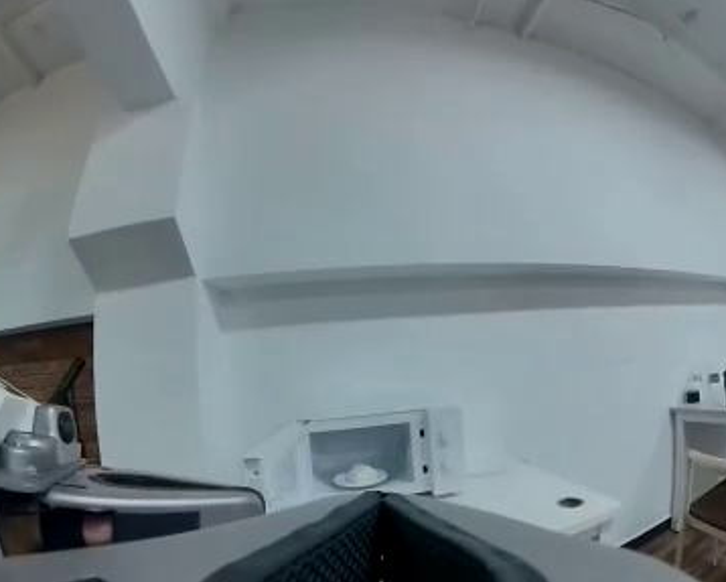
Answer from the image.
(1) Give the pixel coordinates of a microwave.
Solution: [364, 451]
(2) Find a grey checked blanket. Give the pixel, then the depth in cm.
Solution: Grey checked blanket not visible
